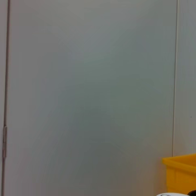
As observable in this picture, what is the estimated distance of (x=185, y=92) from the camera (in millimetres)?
637

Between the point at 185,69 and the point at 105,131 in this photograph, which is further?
the point at 185,69

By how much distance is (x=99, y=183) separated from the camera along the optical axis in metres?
0.474

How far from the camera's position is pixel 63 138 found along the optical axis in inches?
16.90

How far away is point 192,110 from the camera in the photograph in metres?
0.656

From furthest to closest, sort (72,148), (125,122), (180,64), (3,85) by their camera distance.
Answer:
(180,64) → (125,122) → (72,148) → (3,85)

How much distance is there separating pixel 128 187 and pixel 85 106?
0.201 m

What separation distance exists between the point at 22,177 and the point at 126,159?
0.704 ft

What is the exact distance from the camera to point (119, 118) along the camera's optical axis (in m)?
0.503

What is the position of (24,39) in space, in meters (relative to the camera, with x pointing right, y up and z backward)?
(-0.113, 0.090, -0.390)

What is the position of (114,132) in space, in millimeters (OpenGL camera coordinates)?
(32, -70, -494)

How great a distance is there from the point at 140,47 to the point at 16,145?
0.321 m

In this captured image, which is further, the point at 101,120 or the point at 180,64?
the point at 180,64

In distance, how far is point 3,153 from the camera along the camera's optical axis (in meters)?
0.375

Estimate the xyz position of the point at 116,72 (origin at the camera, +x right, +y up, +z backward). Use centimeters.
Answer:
(3.7, 5.0, -49.7)

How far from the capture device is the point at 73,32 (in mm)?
439

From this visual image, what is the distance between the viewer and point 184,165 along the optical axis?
49.7cm

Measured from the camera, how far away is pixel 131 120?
521 millimetres

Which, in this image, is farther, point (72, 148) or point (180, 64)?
point (180, 64)

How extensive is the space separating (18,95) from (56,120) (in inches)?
2.94

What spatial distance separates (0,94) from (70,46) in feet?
0.466

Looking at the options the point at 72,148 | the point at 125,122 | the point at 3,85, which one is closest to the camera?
the point at 3,85

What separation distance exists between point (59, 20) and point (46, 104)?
0.143 meters
